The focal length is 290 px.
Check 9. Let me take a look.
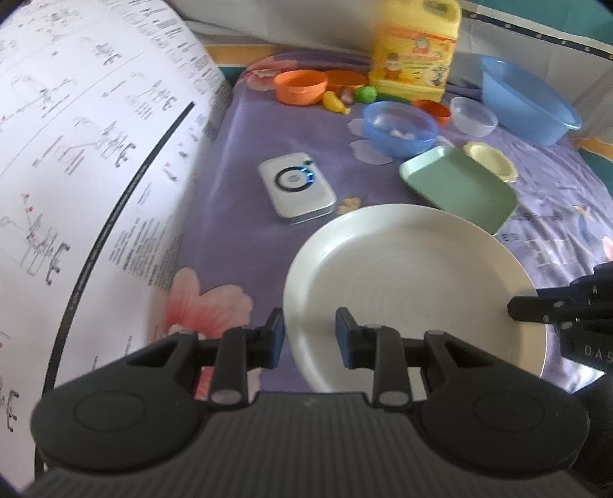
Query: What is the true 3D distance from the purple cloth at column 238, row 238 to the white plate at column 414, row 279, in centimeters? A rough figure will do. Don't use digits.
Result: Seventeen centimetres
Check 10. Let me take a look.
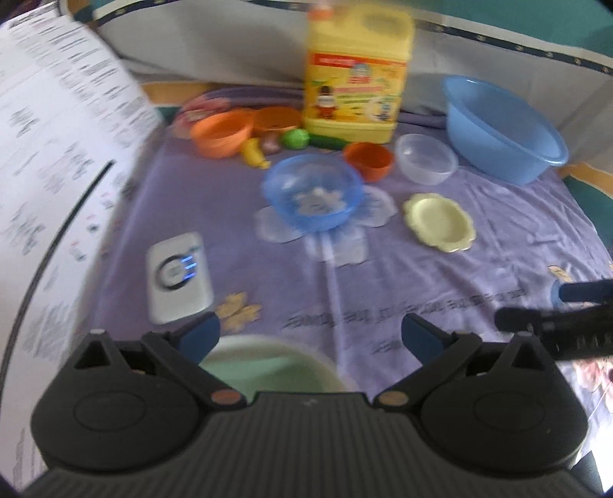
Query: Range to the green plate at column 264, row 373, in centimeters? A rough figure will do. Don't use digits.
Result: Twenty-one centimetres
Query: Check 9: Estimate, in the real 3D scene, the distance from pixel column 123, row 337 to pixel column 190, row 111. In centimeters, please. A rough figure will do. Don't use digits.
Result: Thirty-five centimetres
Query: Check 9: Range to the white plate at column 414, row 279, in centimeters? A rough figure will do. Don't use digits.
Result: Nineteen centimetres
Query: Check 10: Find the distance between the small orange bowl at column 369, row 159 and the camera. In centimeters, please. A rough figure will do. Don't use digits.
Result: Thirty-eight centimetres
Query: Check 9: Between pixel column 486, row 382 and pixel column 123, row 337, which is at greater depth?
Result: Pixel column 123, row 337
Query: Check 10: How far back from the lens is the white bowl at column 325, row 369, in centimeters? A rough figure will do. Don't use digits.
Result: Twenty centimetres
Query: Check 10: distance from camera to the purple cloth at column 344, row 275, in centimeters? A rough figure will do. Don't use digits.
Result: Twenty-eight centimetres
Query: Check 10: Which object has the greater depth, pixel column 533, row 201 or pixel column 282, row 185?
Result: Pixel column 533, row 201
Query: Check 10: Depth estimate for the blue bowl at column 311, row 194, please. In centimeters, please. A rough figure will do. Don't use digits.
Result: Thirty-five centimetres
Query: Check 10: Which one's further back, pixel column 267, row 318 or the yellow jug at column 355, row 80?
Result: The yellow jug at column 355, row 80
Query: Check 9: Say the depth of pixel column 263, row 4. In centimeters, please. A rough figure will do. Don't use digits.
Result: Forty-one centimetres
